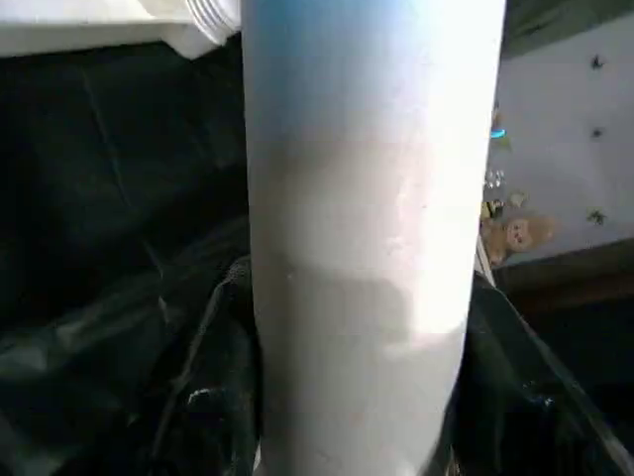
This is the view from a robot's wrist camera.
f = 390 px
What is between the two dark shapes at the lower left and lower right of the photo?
a large whitish cylinder
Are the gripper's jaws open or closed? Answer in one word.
open
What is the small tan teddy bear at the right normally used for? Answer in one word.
playing
What distance separates the tube near (367, 227) from the camera?
roughly 0.06 metres
